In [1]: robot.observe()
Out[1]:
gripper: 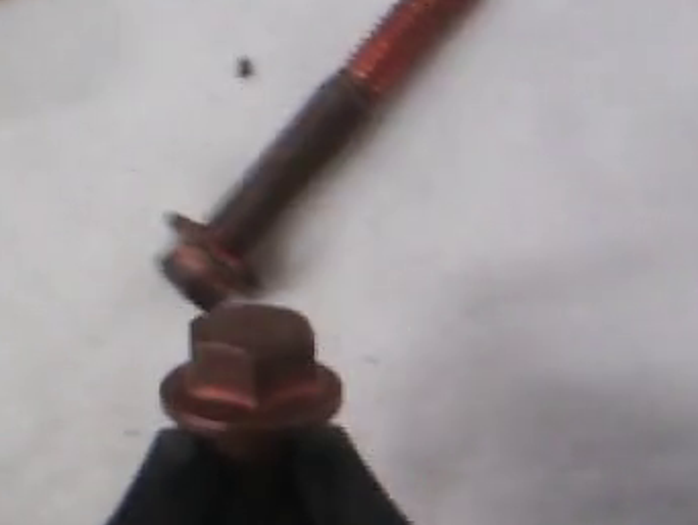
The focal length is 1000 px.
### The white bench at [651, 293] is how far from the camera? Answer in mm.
134 mm

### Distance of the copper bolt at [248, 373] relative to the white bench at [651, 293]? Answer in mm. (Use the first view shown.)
56 mm

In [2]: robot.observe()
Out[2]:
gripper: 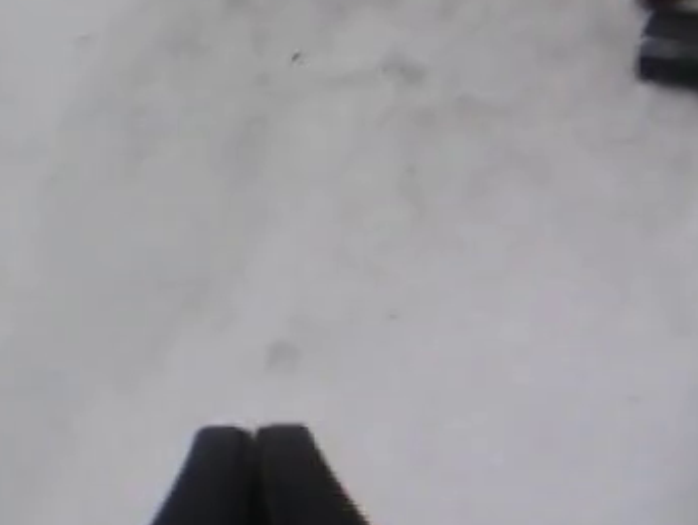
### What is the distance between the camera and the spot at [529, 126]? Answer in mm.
268 mm

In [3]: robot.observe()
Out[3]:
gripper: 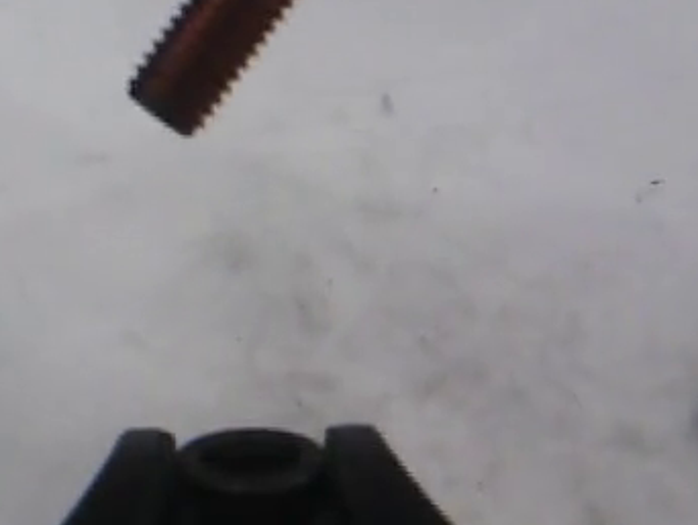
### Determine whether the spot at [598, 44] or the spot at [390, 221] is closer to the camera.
the spot at [390, 221]

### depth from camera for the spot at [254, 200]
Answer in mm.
371 mm

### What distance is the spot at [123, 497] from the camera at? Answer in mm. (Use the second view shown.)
314 mm

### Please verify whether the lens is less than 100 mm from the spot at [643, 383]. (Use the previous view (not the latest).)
no

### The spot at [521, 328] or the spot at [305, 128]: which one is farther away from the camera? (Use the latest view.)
the spot at [305, 128]

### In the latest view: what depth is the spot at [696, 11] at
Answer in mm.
497 mm

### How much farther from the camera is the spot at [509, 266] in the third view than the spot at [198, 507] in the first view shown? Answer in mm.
268 mm

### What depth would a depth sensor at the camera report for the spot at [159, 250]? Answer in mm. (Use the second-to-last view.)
322 mm

